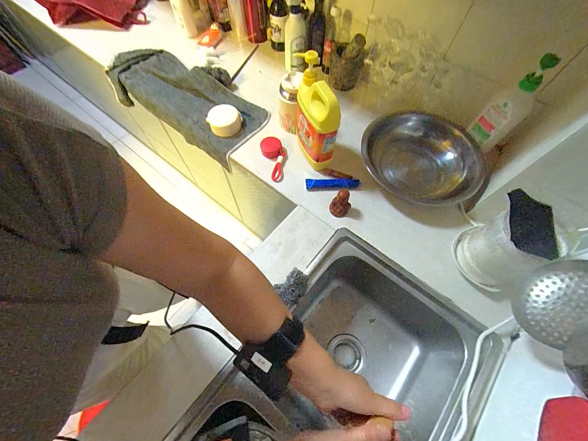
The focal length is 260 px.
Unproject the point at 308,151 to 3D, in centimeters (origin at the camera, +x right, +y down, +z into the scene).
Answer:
(4.0, -18.5, 68.2)

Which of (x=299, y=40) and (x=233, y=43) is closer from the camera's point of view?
(x=299, y=40)

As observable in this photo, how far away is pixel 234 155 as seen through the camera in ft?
2.434

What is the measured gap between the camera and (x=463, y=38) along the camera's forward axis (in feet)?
2.162

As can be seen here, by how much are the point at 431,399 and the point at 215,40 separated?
3.978ft

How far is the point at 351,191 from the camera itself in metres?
0.688

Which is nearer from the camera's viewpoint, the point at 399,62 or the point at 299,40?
the point at 399,62

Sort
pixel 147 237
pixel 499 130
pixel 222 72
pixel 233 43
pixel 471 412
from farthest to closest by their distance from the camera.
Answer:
pixel 233 43
pixel 222 72
pixel 499 130
pixel 471 412
pixel 147 237

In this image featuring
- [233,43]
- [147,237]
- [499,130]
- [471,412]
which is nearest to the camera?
[147,237]

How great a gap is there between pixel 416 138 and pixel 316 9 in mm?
564

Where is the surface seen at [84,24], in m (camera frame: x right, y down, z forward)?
(-0.787, -0.735, 0.957)

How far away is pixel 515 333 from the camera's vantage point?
536 millimetres

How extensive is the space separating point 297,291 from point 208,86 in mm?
684

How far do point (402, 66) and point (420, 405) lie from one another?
2.784 ft

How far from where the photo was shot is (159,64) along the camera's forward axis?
882 millimetres

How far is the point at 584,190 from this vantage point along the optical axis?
454mm

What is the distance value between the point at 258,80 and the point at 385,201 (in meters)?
0.598

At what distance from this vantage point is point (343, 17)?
79.8 centimetres

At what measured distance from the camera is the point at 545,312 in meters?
0.421

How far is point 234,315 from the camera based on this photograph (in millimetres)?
343

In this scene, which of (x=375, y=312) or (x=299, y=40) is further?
(x=299, y=40)

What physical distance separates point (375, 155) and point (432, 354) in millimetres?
551

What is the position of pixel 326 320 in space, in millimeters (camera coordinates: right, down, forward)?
(96, 297, 759)
